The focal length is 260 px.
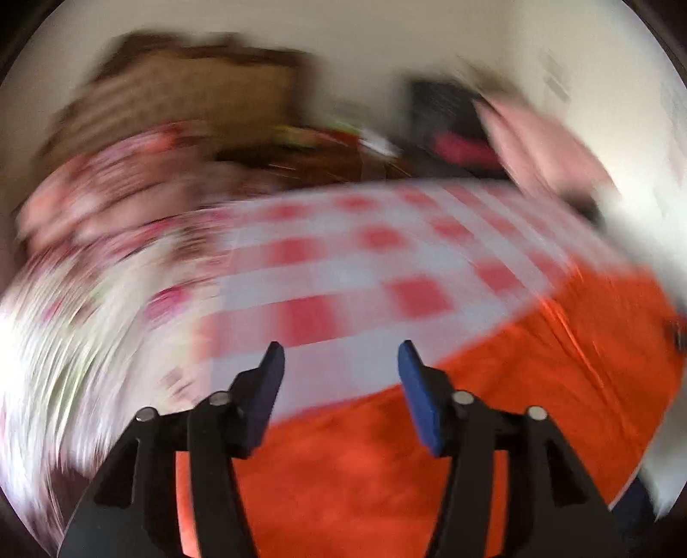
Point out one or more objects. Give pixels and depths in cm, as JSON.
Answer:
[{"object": "checked cover", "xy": [344, 275], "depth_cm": 28.5}, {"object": "pants", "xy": [386, 458], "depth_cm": 14.1}]

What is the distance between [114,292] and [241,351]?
64.7 cm

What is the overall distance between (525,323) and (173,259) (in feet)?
2.651

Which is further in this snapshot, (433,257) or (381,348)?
(433,257)

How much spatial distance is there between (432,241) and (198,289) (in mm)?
520

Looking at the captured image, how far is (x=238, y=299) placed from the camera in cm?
25.7

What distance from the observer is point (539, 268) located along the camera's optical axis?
11.73 inches

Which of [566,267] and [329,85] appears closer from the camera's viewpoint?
[566,267]

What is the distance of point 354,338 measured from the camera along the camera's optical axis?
0.729ft

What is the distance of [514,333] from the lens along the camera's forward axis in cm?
21.5

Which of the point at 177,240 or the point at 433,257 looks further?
the point at 177,240

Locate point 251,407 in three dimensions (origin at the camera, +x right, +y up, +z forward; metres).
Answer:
(-0.028, -0.038, 0.073)

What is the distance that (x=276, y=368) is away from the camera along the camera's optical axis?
105 millimetres

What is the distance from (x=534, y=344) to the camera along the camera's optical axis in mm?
201

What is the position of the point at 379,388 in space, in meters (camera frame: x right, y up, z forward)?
(0.028, -0.078, 0.187)

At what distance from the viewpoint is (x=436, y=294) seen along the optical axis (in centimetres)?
26.2

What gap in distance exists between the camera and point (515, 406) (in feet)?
0.518

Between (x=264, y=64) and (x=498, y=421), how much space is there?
4.822ft
